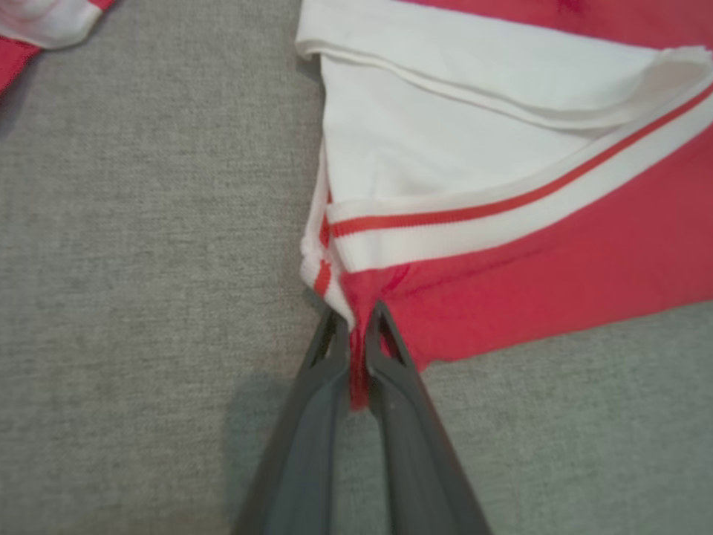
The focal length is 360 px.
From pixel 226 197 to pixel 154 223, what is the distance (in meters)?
0.02

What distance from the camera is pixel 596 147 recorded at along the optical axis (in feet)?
0.42

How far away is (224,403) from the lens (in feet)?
0.32

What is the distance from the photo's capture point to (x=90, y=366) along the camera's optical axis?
92 mm

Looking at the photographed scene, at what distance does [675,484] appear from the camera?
116 mm

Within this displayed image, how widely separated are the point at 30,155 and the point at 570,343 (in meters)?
0.18

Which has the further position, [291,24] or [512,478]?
[291,24]

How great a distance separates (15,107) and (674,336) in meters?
0.23

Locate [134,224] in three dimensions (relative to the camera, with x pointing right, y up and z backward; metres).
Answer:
(-0.063, 0.012, -0.103)

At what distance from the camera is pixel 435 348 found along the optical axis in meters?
0.11

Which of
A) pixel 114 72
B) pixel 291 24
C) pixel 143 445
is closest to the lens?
pixel 143 445

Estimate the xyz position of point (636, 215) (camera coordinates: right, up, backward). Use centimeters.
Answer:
(10.3, 1.9, -13.0)

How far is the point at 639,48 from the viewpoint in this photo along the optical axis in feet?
0.46

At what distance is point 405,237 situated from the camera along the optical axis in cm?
10.6

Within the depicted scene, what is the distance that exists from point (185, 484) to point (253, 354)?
0.119 ft

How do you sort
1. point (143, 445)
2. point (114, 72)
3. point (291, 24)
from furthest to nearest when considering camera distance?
1. point (291, 24)
2. point (114, 72)
3. point (143, 445)

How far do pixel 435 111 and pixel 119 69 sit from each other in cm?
10.3

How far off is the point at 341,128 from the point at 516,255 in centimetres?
6.9

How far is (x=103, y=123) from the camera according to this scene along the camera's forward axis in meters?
0.11

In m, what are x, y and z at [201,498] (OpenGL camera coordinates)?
(-0.040, -0.060, -0.091)

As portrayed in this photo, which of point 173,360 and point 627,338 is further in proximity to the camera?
point 627,338

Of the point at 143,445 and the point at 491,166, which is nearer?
the point at 143,445

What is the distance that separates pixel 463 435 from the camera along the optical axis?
0.11m
